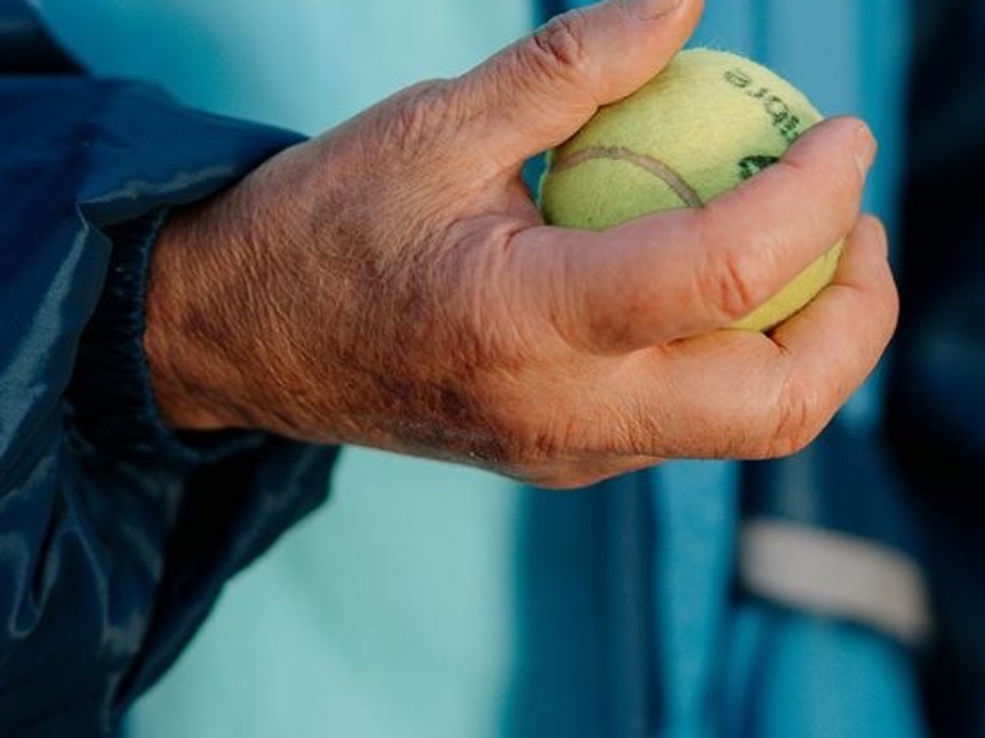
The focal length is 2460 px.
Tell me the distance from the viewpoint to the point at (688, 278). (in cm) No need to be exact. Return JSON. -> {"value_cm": 50}
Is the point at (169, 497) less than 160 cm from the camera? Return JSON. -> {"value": true}
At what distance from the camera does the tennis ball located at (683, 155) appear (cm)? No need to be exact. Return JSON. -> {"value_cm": 56}
